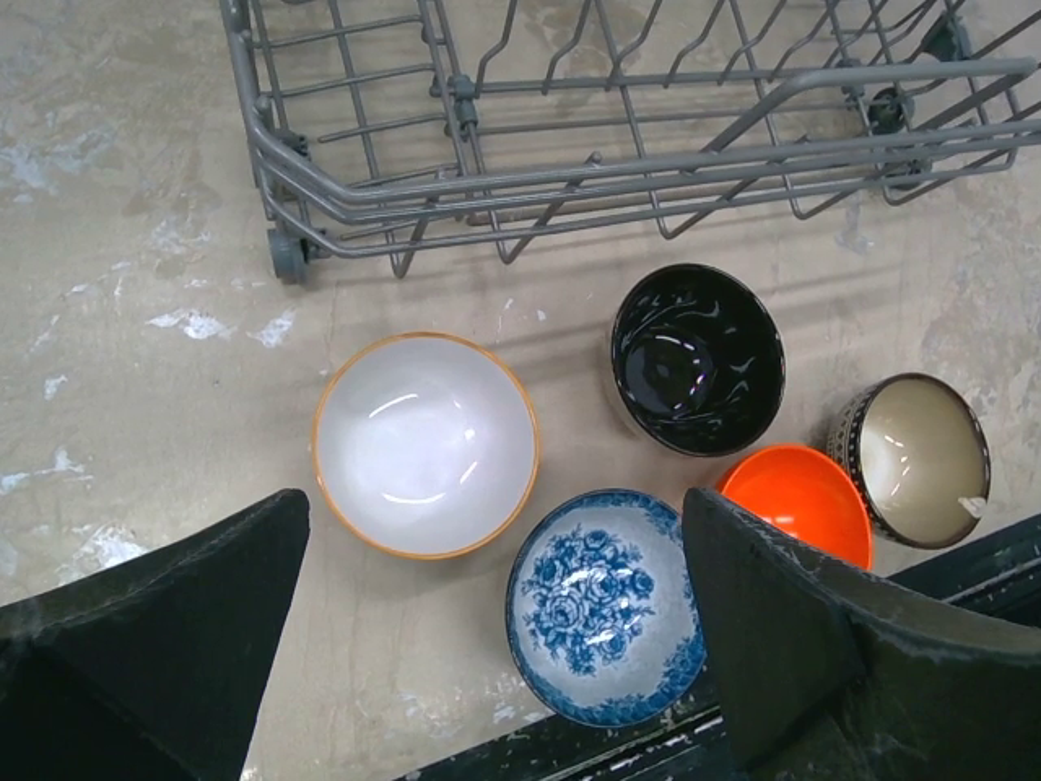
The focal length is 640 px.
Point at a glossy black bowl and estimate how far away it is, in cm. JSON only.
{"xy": [695, 342], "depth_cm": 40.4}
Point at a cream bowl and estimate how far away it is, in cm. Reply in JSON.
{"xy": [425, 435], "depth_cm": 34.8}
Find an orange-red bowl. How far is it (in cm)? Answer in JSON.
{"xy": [792, 487], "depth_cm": 39.3}
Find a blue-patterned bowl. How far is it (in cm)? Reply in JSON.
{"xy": [602, 610], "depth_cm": 37.1}
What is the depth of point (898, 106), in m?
0.491
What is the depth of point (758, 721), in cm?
10.2
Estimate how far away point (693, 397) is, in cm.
40.2
